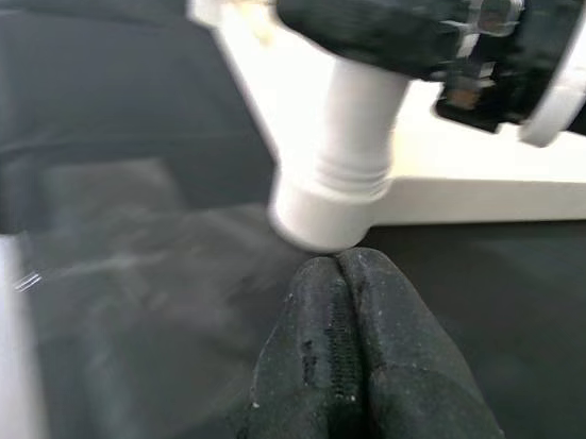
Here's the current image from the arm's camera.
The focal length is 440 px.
**Report the depth value at point (565, 111).**
12.2 cm.

**Depth comparison between point (366, 359) and point (231, 185): which is farther?**
Point (231, 185).

**depth of point (500, 56)**
12.4 cm.

**Camera distance of point (491, 63)?**
12.6 cm.

**Work out how far point (516, 115) is from the camera's viewpoint.**
13.3 cm.

**I'd like to know the distance between point (491, 63) and point (516, 115).**
1.9 cm.

**distance point (366, 359) and point (565, 111)**
10.4 cm.

